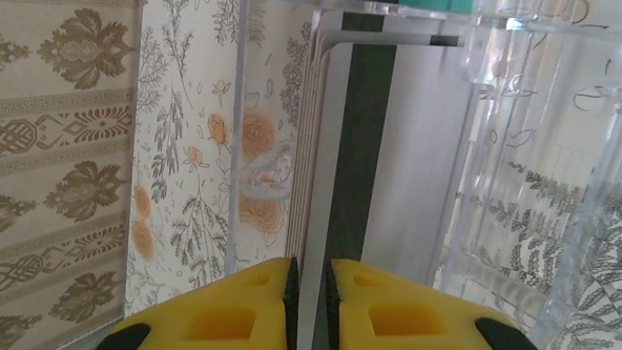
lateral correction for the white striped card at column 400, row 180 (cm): 2.8 right
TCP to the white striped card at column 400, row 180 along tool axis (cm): 3.6
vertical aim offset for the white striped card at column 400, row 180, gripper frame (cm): 0.3 up
